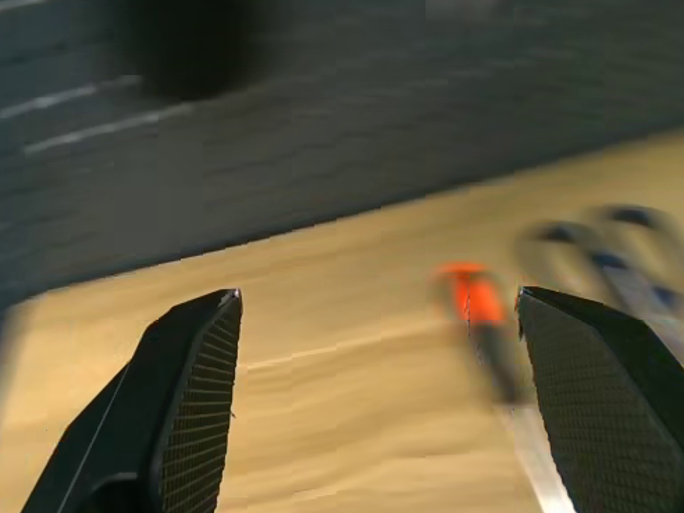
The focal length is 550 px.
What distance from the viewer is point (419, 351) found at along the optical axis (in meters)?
0.290

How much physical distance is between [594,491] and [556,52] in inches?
10.82

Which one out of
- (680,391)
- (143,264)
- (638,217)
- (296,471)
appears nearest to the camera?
(680,391)

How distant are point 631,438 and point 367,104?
25.8cm

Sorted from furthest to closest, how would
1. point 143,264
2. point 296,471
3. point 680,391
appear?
1. point 143,264
2. point 296,471
3. point 680,391

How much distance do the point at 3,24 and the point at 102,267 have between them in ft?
0.548

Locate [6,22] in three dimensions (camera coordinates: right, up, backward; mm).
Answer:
(-150, 104, -240)

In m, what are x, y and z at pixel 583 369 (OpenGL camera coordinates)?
(0.036, -0.017, -0.082)

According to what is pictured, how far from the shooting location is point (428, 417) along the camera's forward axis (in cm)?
26.6

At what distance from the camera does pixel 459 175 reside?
13.93 inches

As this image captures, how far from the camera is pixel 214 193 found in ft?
1.093

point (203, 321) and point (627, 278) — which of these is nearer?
point (203, 321)

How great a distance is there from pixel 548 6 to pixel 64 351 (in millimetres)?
339

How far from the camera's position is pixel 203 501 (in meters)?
0.075

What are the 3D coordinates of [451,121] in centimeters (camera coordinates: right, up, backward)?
(6.3, 7.9, -32.0)

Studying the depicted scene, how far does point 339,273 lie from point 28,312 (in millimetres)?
214

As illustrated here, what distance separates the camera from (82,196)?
320 millimetres

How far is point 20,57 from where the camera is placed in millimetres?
253

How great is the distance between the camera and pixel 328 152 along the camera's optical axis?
0.323m

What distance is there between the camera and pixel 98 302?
1.170 ft

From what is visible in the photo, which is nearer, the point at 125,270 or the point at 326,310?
the point at 326,310

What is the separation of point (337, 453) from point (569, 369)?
0.197 meters
